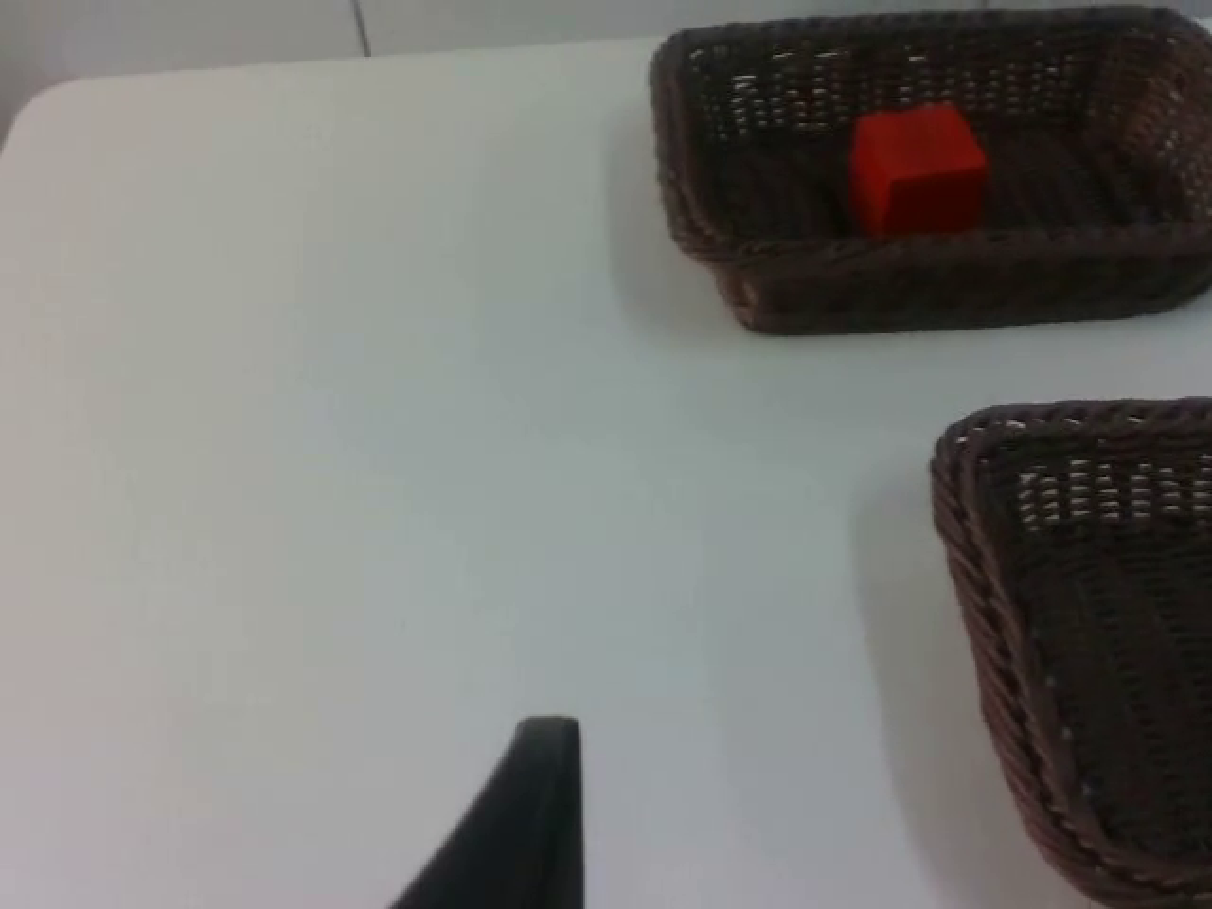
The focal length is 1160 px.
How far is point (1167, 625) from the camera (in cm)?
44.5
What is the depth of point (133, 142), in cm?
69.1
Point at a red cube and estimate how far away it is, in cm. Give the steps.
Position in the image: (913, 171)
Opposite edges: (851, 176), (987, 165)
Apparent size = √((987 - 851)² + (176 - 165)²) = 136 px
Physical size ≈ 6.6 cm
Distance = focal length × physical size / apparent size = 1160 × 6.6 / 136 = 56.3 cm
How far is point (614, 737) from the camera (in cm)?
43.4
